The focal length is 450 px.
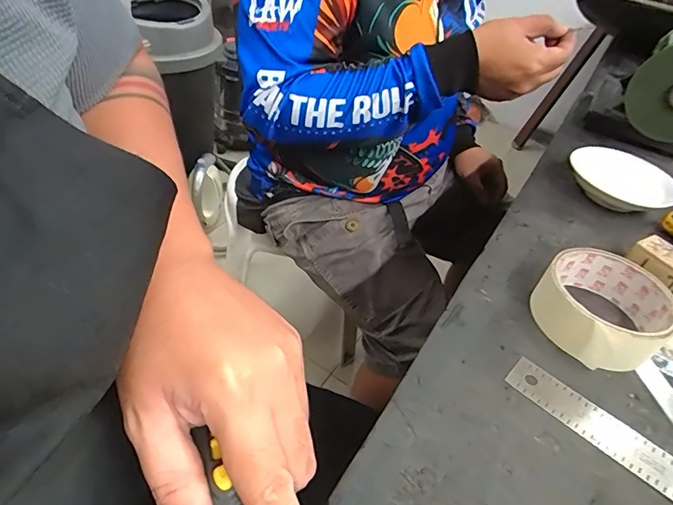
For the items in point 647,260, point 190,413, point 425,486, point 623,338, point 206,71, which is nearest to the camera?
point 190,413

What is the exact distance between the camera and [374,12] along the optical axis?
525 millimetres

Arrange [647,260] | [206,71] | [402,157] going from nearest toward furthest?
[647,260] < [402,157] < [206,71]

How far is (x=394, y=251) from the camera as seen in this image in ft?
2.24

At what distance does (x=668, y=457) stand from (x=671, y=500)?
0.03m

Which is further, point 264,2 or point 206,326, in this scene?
point 264,2

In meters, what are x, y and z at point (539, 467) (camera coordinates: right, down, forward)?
(0.114, 0.121, 0.262)

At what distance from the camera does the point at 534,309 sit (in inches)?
13.51

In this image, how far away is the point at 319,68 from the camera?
51.6 centimetres

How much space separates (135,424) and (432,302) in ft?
1.75

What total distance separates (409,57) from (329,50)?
0.09 metres

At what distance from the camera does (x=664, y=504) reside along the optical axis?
0.26 metres

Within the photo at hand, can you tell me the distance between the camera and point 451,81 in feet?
1.72

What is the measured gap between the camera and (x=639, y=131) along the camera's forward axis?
55.7 cm

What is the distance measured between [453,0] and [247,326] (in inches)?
24.24

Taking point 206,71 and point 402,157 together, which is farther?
point 206,71

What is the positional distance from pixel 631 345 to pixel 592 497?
4.00 inches

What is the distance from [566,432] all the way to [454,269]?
2.298 feet

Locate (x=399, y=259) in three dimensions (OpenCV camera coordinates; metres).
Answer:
(0.092, 0.010, 0.680)

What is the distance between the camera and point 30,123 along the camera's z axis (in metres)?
0.18

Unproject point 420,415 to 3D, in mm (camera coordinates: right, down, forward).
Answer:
(50, 97, 274)

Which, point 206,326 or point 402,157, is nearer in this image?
point 206,326

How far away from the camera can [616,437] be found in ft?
0.94
